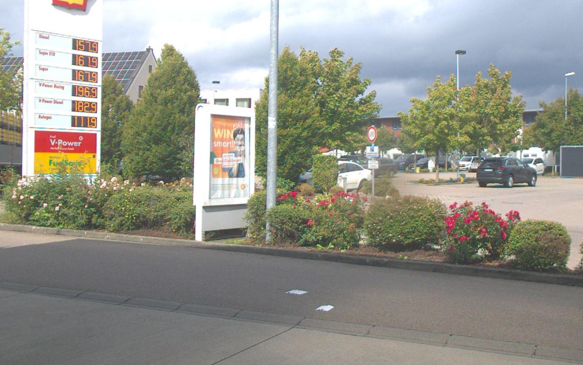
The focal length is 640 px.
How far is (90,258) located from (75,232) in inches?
141

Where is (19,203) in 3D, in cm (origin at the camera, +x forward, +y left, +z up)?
(1525, 640, -46)

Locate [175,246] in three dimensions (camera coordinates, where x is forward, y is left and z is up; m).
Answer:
(12.20, 2.19, -1.15)

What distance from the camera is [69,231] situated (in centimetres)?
1406

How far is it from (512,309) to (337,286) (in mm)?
2240

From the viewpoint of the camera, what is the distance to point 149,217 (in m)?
13.6

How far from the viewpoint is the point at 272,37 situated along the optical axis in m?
12.0

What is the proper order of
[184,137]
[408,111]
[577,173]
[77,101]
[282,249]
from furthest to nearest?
[577,173] > [408,111] > [184,137] > [77,101] > [282,249]

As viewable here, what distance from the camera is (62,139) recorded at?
17423 millimetres

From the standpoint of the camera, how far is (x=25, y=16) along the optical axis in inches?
663

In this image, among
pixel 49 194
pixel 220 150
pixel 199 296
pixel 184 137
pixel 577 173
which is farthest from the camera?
pixel 577 173

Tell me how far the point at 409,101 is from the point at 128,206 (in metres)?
29.9

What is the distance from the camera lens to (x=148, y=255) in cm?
1100

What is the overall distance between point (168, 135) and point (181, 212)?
19079 millimetres

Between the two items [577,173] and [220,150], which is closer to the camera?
[220,150]

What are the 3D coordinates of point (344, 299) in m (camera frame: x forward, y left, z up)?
(7.38, -0.61, -1.29)

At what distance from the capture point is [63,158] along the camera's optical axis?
1480 centimetres

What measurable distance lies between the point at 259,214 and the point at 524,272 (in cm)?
596

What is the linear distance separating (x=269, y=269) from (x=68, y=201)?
7.10 meters

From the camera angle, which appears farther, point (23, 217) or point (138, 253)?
point (23, 217)

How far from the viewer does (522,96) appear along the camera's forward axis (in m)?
41.7

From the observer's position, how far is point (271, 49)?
38.9 ft

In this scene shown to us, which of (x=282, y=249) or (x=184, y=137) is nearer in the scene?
(x=282, y=249)
